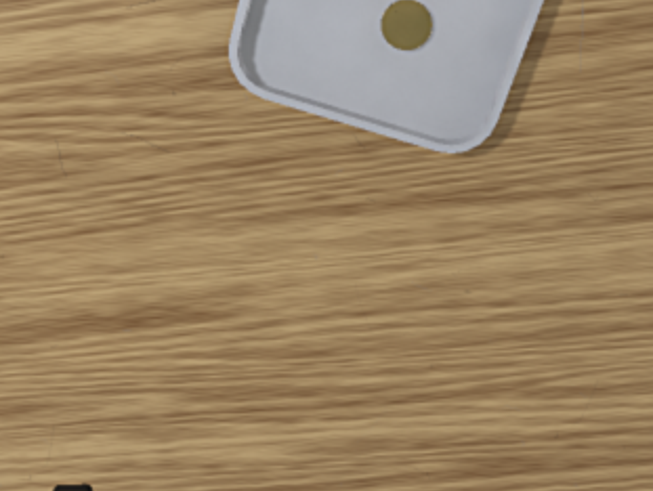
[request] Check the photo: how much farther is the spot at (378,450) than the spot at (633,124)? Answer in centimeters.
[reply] approx. 10.1 cm
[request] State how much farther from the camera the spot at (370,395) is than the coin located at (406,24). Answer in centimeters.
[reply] approx. 10.2 cm
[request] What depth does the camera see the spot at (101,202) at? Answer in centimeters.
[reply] approx. 41.9 cm
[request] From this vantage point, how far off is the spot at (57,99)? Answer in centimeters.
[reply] approx. 39.6 cm
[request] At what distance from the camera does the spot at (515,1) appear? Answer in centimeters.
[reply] approx. 35.1 cm
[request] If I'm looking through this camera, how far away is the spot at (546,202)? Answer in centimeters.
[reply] approx. 39.9 cm
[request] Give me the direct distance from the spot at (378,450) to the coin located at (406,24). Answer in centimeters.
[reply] approx. 25.6 cm
